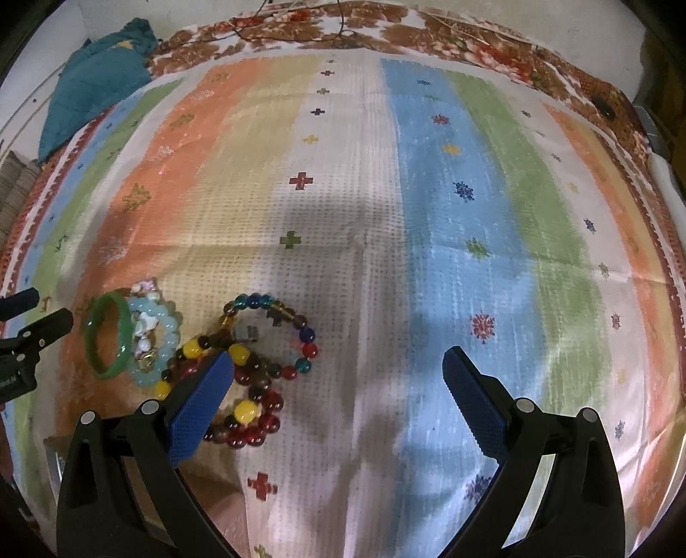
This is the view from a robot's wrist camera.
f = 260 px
Distance, the spot at x=449, y=295 to the spot at x=155, y=93, in mm?
~618 millimetres
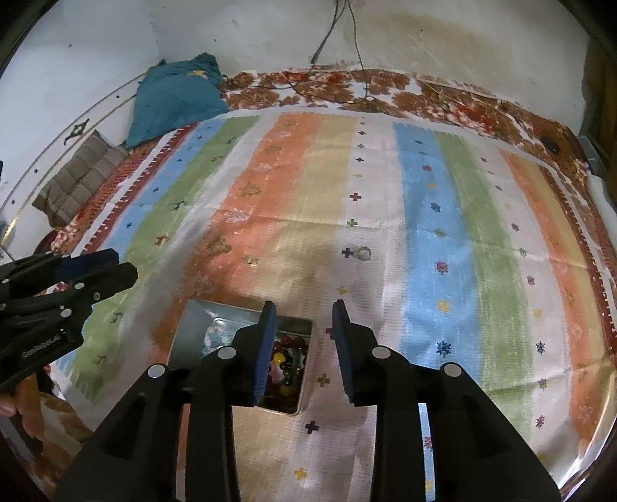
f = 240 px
Distance, the spot at x=209, y=350 to the spot at x=338, y=389, in mm?
~157 millimetres
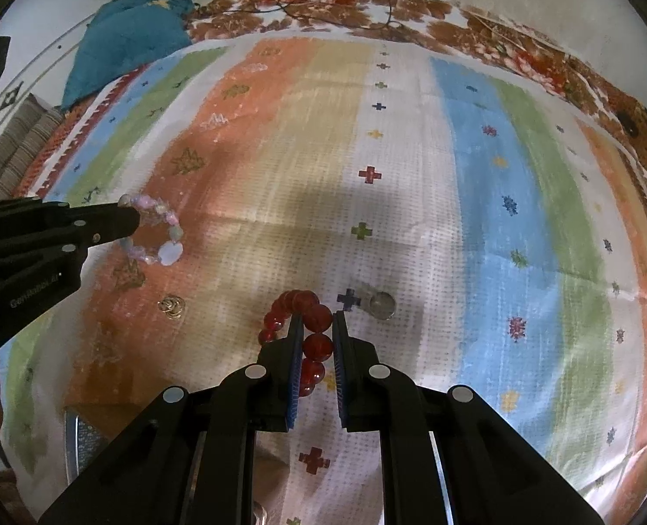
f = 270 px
Distance, the spot at x=222, y=307 to the spot at x=499, y=256, in mm?
~225 millimetres
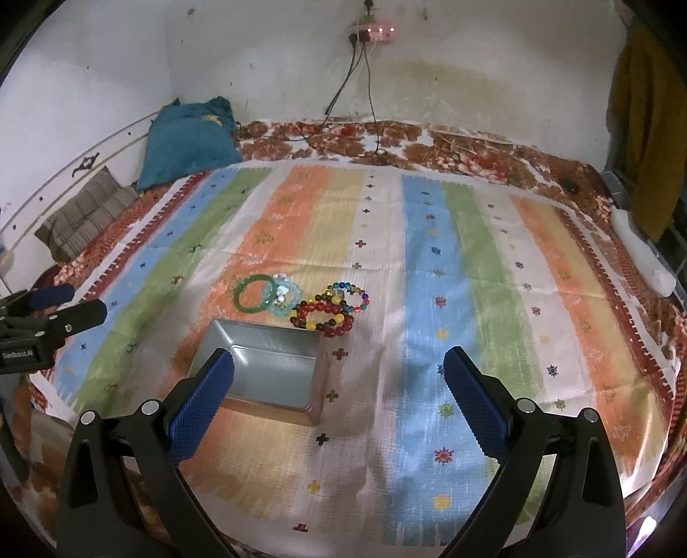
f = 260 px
Distance, the spot at x=501, y=206 to the spot at x=378, y=478, in mm?
~694 millimetres
